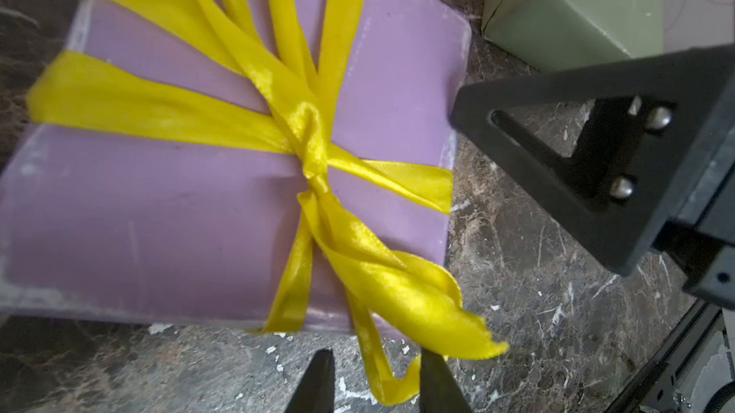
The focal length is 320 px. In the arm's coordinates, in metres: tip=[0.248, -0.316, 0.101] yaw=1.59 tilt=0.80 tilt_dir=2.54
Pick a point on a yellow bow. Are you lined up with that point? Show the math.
Yellow bow: at (84, 93)
Going straight down, the gripper lands at: (358, 356)
Error right in the image ≈ -0.075 m
Error up in the image ≈ 0.067 m
Image right, in the arm's axes = (cos(yaw), sin(yaw)) = (cos(1.59), sin(1.59)) = (-0.019, 1.000)
Image up, in the arm's axes = (-sin(yaw), cos(yaw)) = (-1.000, -0.019)
Move = error right * image right + error up * image up = -0.075 * (-0.019, 1.000) + 0.067 * (-1.000, -0.019) = (-0.066, -0.076) m
New position = tip + move = (0.248, -0.316) + (-0.066, -0.076) = (0.182, -0.392) m
Distance to move = sqrt((-0.066)^2 + (-0.076)^2) = 0.101 m
Lined up (within 0.02 m)? 0.101 >= 0.02, so no
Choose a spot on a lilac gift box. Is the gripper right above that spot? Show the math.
Lilac gift box: at (126, 229)
Going straight down, the gripper lands at: (358, 356)
Error right in the image ≈ -0.064 m
Error up in the image ≈ 0.037 m
Image right, in the arm's axes = (cos(yaw), sin(yaw)) = (cos(1.59), sin(1.59)) = (-0.019, 1.000)
Image up, in the arm's axes = (-sin(yaw), cos(yaw)) = (-1.000, -0.019)
Move = error right * image right + error up * image up = -0.064 * (-0.019, 1.000) + 0.037 * (-1.000, -0.019) = (-0.036, -0.065) m
New position = tip + move = (0.248, -0.316) + (-0.036, -0.065) = (0.212, -0.381) m
Distance to move = sqrt((-0.036)^2 + (-0.065)^2) = 0.074 m
Lined up (within 0.02 m)? 0.074 >= 0.02, so no
